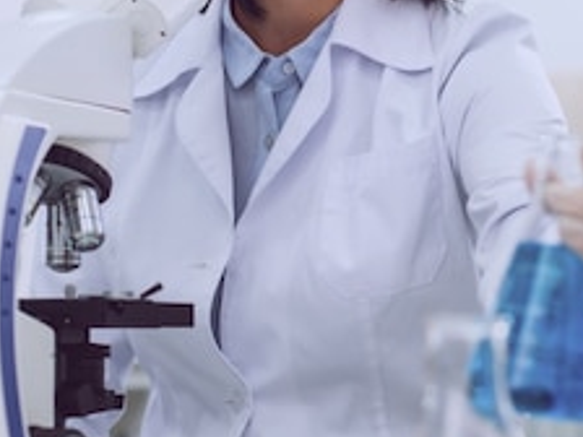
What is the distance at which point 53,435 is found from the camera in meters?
1.41

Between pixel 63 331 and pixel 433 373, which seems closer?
pixel 433 373

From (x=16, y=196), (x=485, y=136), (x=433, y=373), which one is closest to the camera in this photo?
(x=433, y=373)

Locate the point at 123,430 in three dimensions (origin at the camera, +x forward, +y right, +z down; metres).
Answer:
(4.45, -0.39, 0.49)

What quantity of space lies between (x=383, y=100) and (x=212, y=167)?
0.59 ft

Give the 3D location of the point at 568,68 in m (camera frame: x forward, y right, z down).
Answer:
(4.68, 0.68, -0.37)

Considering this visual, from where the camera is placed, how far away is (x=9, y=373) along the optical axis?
134 centimetres

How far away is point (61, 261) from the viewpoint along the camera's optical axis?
150 cm

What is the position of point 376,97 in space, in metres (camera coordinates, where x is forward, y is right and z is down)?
(1.85, 0.08, -0.12)

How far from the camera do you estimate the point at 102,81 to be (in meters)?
1.46

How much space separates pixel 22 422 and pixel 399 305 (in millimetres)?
530

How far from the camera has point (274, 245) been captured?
5.96ft

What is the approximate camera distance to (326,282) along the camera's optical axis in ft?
5.83

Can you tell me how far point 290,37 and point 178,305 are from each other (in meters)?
0.52

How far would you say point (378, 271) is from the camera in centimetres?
178

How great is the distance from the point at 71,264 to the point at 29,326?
11 centimetres

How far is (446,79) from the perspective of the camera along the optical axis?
1814 millimetres

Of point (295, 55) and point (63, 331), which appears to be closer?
point (63, 331)

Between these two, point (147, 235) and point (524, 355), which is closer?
point (524, 355)

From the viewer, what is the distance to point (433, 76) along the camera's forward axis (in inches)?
72.0

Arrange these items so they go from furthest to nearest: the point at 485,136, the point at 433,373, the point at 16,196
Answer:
the point at 485,136 > the point at 16,196 > the point at 433,373

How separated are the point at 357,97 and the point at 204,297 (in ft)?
0.83

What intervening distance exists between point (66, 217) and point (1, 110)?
0.47 feet
